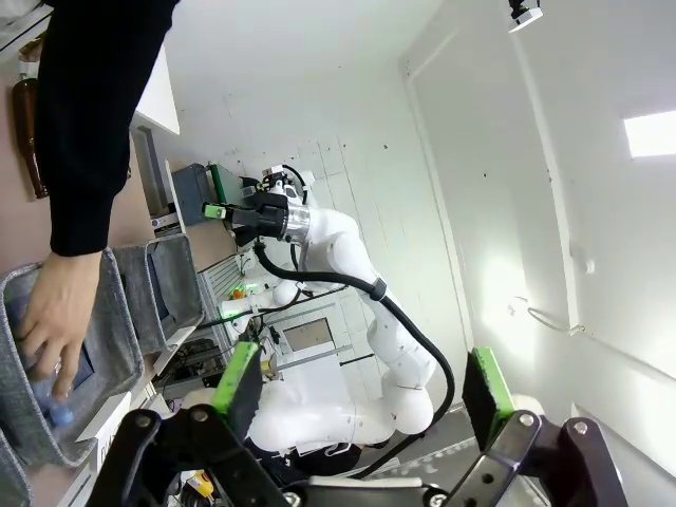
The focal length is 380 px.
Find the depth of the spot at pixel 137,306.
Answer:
Maybe 0.67 meters.
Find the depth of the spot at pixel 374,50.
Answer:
Maybe 2.91 meters.
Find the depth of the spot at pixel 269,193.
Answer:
Maybe 0.77 meters.
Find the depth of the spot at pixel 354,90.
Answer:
Maybe 3.33 meters.
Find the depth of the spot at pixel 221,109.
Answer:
Maybe 3.24 meters.
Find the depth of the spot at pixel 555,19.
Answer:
Maybe 1.41 meters.
